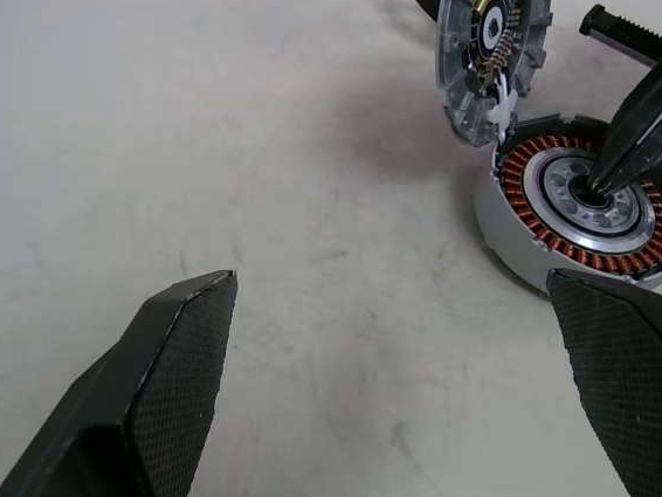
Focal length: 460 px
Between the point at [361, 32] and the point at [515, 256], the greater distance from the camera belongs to the point at [361, 32].
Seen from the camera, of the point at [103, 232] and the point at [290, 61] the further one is the point at [290, 61].
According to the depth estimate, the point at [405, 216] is 19.0 cm from the camera.
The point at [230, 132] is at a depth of 20.3 cm.
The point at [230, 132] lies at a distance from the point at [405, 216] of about 8.5 cm.
